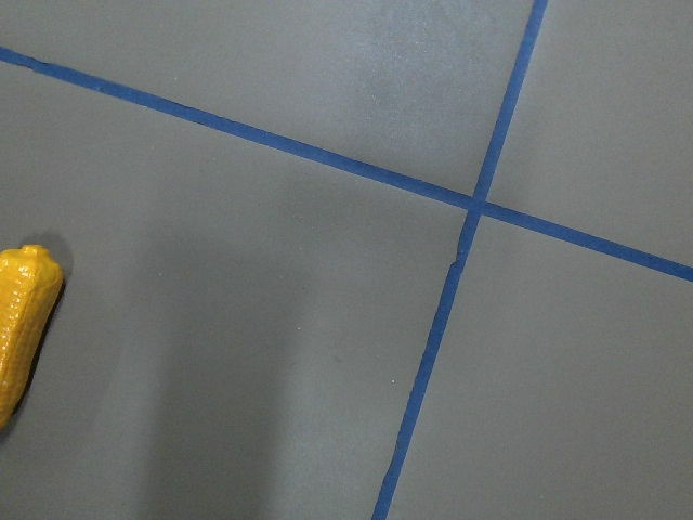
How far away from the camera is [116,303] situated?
0.36 metres

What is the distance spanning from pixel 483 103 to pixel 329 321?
0.20 metres

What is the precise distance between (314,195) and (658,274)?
258 mm

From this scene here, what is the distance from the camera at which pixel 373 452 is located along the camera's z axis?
1.175ft

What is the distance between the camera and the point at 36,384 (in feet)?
1.17

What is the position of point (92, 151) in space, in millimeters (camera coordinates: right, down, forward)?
(-184, -77, 361)

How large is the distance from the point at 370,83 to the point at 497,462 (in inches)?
11.37

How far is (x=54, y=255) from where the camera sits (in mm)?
358

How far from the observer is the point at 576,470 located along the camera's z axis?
1.182 feet

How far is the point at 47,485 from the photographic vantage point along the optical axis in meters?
0.35

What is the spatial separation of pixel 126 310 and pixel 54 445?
0.354 ft

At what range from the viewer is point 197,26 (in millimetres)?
366

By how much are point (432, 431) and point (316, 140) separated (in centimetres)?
22.6

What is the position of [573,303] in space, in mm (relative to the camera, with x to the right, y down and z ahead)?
(164, 33, 364)

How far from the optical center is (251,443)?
357mm

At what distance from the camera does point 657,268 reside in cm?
36.5

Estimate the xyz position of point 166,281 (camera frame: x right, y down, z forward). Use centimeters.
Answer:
(-13.0, 1.6, 35.9)

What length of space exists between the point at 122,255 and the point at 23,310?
7.0 centimetres
